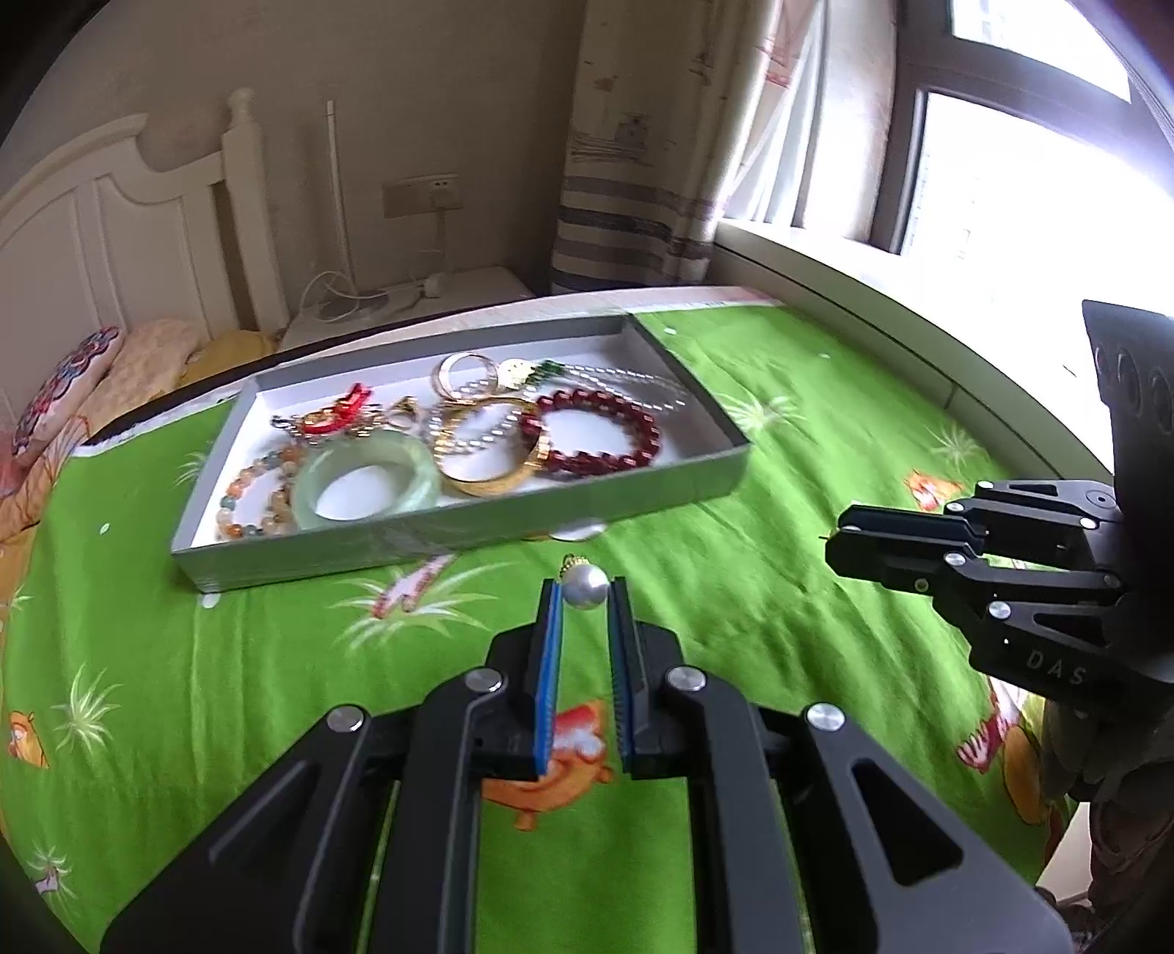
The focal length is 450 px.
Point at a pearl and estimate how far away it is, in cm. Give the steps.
Pixel: (585, 584)
Endpoints: (585, 563), (585, 608)
Span in the image = 608 - 563 = 45 px
True span ≈ 1.3 cm
Depth = focal length × true span / span in the image = 450 × 1.3 / 45 = 13.0 cm
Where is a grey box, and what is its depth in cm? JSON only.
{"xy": [532, 514], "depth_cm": 19.4}
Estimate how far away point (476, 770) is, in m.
0.066
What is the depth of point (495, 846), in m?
0.108
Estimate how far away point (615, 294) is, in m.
0.448
